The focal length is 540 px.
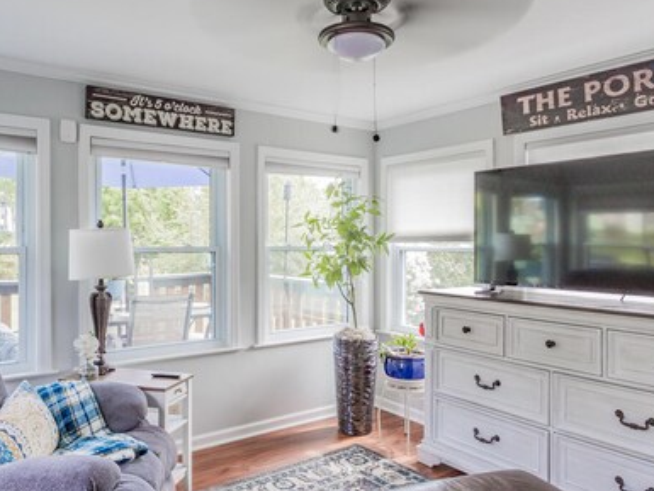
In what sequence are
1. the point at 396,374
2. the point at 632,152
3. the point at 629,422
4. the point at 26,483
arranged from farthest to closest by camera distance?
1. the point at 396,374
2. the point at 632,152
3. the point at 629,422
4. the point at 26,483

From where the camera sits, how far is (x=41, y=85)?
291 cm

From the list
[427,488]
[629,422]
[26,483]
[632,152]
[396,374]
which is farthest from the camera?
[396,374]

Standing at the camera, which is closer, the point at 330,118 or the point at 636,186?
the point at 636,186

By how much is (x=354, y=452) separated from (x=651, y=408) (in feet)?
5.62

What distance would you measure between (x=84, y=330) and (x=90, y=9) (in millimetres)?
1743

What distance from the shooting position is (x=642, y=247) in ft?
8.31

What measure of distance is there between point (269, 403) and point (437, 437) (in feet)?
4.03

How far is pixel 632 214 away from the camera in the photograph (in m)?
2.56

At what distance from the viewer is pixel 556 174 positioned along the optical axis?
2.85 m

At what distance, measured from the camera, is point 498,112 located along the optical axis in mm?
3519

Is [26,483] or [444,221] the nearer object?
[26,483]

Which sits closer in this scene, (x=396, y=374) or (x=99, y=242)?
(x=99, y=242)

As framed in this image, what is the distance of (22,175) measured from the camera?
115 inches

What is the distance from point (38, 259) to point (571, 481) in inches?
117

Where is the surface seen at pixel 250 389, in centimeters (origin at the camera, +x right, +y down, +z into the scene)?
(-54, 101, 371)

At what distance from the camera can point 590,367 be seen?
2.51 m

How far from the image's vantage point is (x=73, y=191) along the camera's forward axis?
9.84 feet

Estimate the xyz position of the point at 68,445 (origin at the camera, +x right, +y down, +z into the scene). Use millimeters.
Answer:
(-1029, 798, 2058)

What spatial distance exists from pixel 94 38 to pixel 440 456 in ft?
9.61

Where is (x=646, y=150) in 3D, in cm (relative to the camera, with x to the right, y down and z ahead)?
(157, -47, 275)

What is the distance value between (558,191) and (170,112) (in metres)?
2.30

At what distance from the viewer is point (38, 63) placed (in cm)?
286
